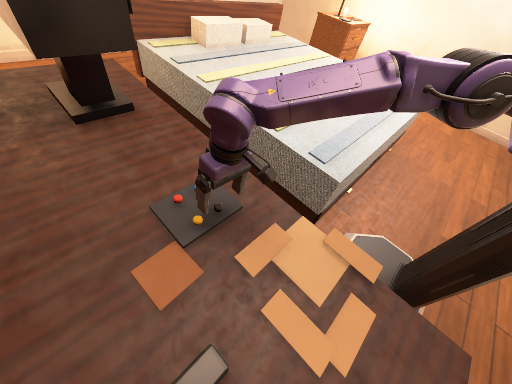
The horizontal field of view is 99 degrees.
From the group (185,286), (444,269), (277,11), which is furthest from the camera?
(277,11)

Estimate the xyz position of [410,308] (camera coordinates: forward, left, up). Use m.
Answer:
(0.476, -0.336, -0.254)

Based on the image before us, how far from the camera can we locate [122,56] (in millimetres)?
2747

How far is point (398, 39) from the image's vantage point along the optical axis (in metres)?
3.302

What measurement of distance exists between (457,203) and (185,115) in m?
2.550

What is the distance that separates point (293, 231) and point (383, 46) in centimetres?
423.8

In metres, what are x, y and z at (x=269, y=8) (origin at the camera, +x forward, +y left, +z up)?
(2.564, -0.158, 2.152)

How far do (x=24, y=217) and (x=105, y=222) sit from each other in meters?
0.156

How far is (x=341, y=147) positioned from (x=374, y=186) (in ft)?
2.913

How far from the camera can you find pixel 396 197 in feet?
6.198

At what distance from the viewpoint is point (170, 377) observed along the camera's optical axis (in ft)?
1.108

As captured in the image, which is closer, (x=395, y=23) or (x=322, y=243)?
(x=322, y=243)

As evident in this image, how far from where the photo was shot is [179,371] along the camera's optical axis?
344 mm

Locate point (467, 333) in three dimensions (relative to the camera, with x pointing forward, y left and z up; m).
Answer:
(1.228, -1.187, -0.794)

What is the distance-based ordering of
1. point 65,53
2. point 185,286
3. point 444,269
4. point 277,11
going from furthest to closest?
point 277,11 → point 444,269 → point 65,53 → point 185,286

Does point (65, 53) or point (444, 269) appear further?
point (444, 269)

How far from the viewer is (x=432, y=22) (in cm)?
298.1

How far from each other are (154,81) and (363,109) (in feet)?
6.955

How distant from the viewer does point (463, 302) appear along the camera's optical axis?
53.08 inches

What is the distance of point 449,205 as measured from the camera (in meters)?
1.944

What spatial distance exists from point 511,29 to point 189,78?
12.426 feet

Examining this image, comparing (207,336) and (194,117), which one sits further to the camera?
(194,117)

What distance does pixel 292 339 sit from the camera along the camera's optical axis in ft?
1.296
